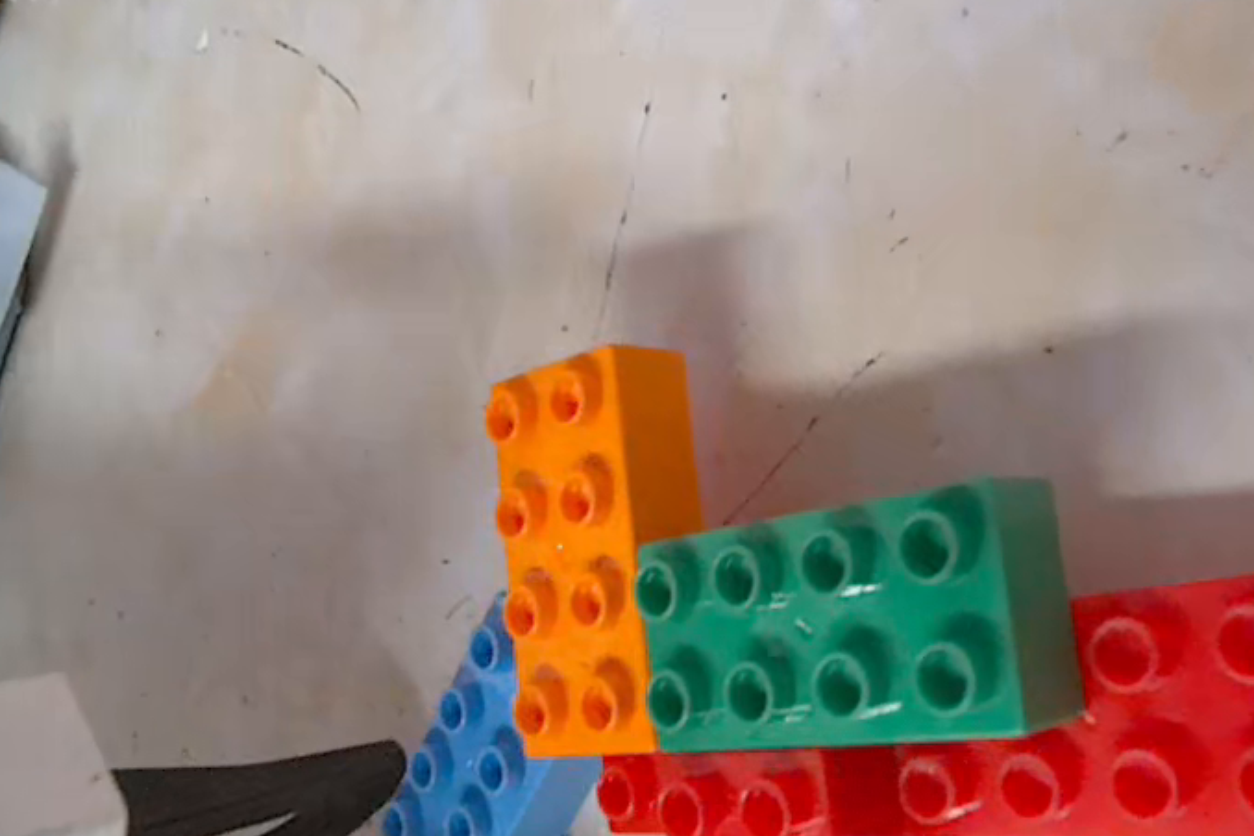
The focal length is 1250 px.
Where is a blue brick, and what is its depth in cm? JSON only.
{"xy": [485, 812], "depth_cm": 25.4}
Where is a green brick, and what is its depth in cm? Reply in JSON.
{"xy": [879, 620], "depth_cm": 17.2}
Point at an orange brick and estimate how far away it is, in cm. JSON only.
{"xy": [583, 428], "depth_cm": 20.9}
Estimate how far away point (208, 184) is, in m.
0.37
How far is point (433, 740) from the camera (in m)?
0.27
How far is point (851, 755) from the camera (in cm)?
18.4
